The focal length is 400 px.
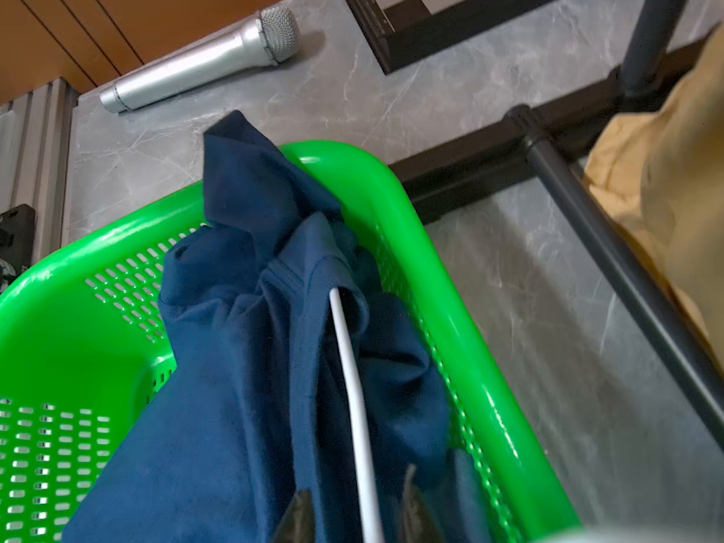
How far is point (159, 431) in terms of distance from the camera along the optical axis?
0.193 metres

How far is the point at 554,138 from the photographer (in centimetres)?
28.6

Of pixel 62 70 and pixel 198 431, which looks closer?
pixel 198 431

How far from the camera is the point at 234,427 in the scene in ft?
0.578

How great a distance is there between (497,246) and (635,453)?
140 millimetres

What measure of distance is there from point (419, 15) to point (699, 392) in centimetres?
33.8

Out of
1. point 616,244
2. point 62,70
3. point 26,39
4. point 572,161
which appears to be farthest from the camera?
point 62,70

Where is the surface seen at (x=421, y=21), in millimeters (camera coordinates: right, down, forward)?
(53, -208, 363)

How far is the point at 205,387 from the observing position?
196 millimetres

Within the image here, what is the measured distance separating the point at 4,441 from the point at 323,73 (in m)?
0.377

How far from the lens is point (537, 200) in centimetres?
29.8

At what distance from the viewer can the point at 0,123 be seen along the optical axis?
0.522 m

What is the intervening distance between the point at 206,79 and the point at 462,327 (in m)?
0.410

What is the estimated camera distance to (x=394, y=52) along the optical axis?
378mm

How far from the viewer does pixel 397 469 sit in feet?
0.529

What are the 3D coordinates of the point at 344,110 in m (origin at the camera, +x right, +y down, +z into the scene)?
(-0.017, -0.143, 0.388)

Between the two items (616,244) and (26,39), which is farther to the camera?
(26,39)

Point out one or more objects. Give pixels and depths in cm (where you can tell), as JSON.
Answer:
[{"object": "silver microphone", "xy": [201, 63], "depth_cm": 43.0}, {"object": "white wire hanger", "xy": [360, 415]}]
